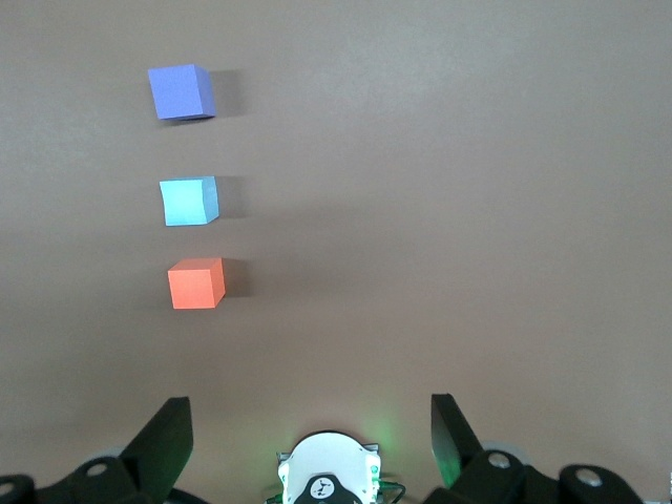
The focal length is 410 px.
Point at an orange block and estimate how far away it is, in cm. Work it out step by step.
Position in the image: (194, 278)
Edges: (169, 284), (224, 282)
Size in the image = √((224 − 169)² + (284 − 282)²) = 55 px
True size ≈ 7.8 cm
Distance = focal length × true size ÷ size in the image = 410 × 7.8 ÷ 55 = 58.1 cm
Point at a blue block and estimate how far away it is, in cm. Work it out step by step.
Position in the image: (181, 88)
Edges: (154, 96), (211, 89)
Size in the image = √((211 − 154)² + (96 − 89)²) = 57 px
True size ≈ 7.4 cm
Distance = focal length × true size ÷ size in the image = 410 × 7.4 ÷ 57 = 53.2 cm
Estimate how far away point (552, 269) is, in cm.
64.1
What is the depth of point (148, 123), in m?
0.579
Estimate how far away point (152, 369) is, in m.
0.696
